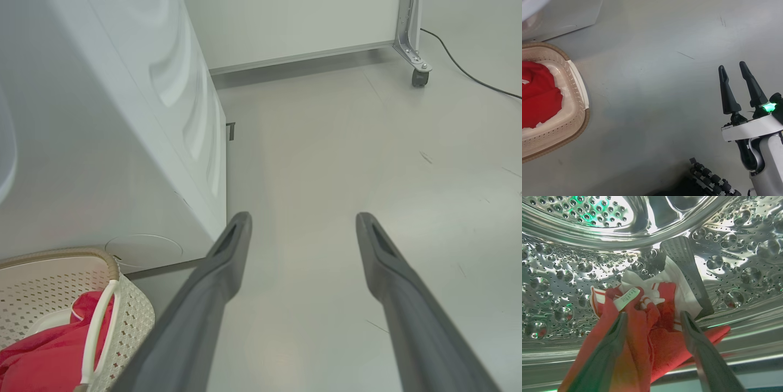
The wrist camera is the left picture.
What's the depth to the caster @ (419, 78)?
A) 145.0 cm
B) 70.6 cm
B)
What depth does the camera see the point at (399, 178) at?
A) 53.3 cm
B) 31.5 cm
A)
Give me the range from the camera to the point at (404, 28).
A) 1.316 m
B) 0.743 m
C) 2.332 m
B)
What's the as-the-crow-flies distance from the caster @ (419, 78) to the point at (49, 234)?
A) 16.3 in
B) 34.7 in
B)
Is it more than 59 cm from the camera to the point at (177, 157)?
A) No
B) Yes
A)
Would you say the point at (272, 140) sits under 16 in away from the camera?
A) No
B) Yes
A)
